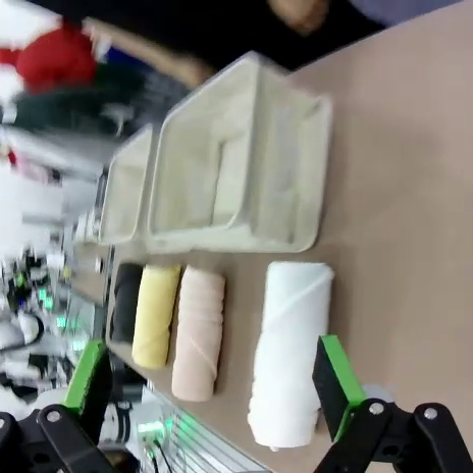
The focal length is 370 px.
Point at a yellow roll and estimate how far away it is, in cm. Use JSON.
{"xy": [159, 284], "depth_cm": 74.4}
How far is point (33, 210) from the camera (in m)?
5.128
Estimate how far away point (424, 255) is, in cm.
33.2
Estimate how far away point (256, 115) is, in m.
0.404
